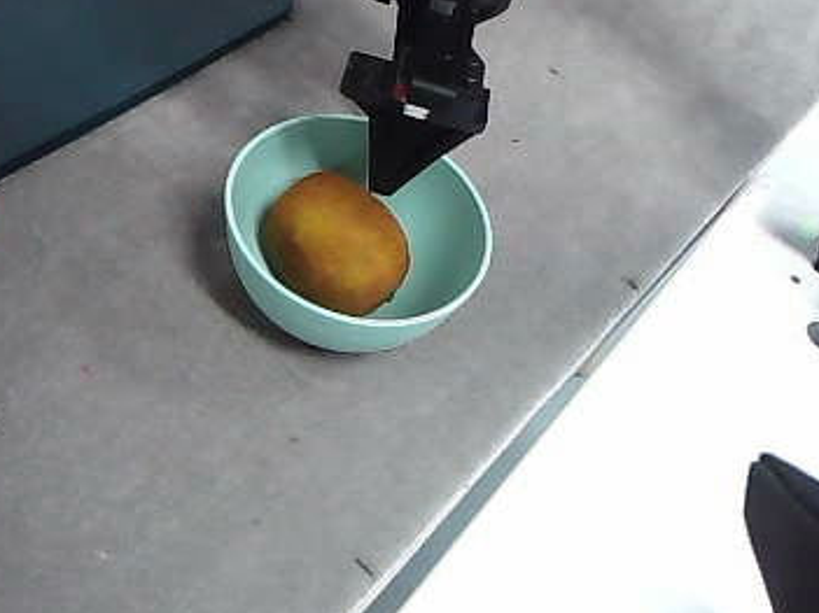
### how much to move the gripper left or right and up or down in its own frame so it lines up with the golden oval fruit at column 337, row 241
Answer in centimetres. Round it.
left: 1 cm; down: 9 cm

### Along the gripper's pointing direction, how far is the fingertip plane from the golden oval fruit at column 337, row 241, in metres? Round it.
0.32 m

